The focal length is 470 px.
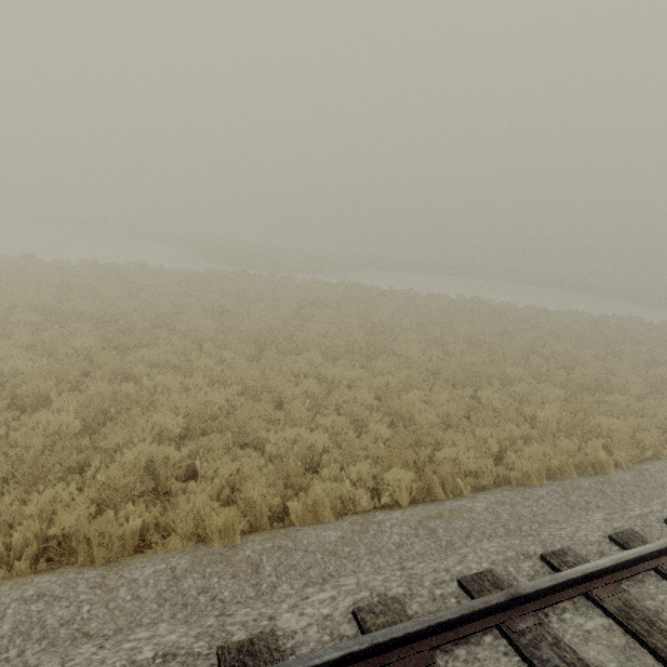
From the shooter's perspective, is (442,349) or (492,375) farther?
(442,349)

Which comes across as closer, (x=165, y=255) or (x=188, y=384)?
(x=188, y=384)

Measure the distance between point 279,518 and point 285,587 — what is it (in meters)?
1.95

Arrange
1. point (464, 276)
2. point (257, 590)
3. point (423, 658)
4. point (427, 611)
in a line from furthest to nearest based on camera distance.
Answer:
point (464, 276)
point (257, 590)
point (427, 611)
point (423, 658)

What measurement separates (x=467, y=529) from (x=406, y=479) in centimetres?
106

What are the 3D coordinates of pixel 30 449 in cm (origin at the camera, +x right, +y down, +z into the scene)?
(-370, 140, 639)

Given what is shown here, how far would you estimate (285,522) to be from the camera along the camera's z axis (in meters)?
6.20

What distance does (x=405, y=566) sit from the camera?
4.84m

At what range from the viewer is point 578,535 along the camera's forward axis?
5.44 metres

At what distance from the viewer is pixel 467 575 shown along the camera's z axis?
4.58m

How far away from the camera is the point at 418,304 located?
23.9 meters

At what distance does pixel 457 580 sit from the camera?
455 centimetres

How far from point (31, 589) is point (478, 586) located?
3844 mm

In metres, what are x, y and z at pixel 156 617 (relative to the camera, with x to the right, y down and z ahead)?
(-1.39, 2.26, 4.19)

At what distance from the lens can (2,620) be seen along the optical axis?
408 cm

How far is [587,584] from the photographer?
4.53m

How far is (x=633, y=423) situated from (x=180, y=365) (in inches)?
397

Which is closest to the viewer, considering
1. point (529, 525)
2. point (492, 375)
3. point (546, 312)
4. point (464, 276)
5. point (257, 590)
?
point (257, 590)

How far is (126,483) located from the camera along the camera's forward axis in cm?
617

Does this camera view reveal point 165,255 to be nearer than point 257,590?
No

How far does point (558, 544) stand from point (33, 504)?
567cm
